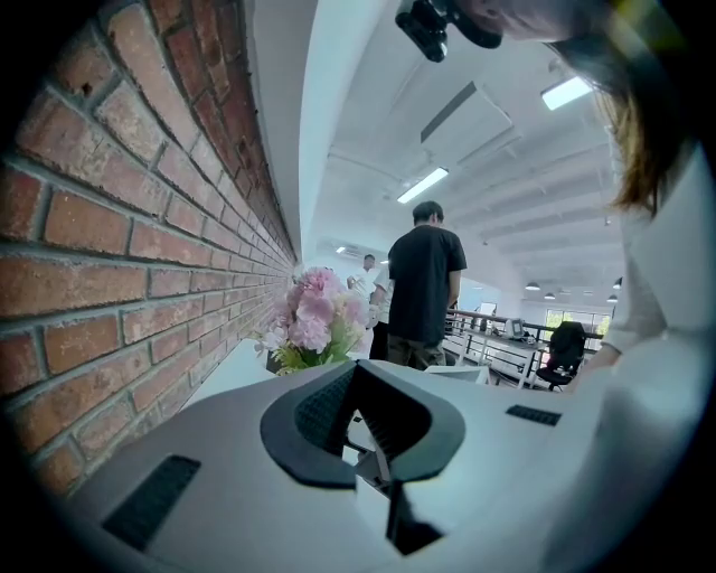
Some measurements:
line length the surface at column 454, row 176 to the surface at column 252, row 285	11.1 feet
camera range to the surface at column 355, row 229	11.5 feet
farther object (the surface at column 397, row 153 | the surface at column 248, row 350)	The surface at column 397, row 153
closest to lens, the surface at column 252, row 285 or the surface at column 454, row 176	The surface at column 252, row 285
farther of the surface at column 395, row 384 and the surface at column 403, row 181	The surface at column 403, row 181
